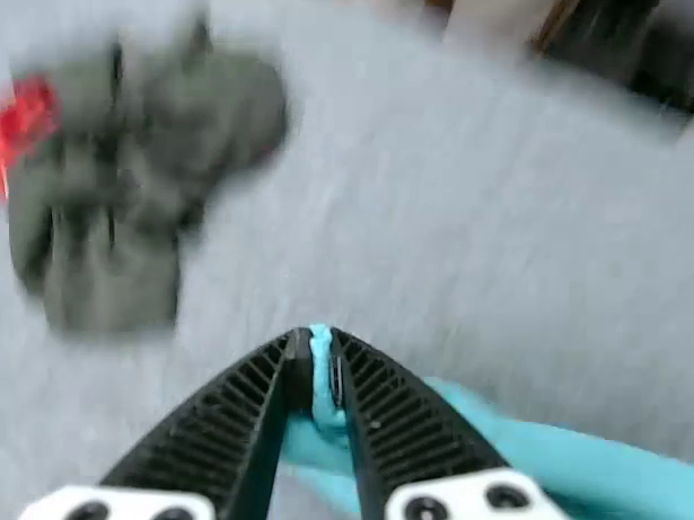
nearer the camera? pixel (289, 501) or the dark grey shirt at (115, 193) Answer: Pretty sure it's pixel (289, 501).
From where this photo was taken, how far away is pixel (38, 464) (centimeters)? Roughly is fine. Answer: The camera is 32 cm from pixel (38, 464).
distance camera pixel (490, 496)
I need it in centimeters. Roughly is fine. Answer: Depth: 8 cm.
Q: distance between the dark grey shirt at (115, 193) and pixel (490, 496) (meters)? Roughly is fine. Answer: Just about 0.36 m.
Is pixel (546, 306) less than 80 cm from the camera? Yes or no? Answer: yes
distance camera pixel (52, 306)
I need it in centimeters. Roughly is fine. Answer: It's roughly 35 cm from the lens.
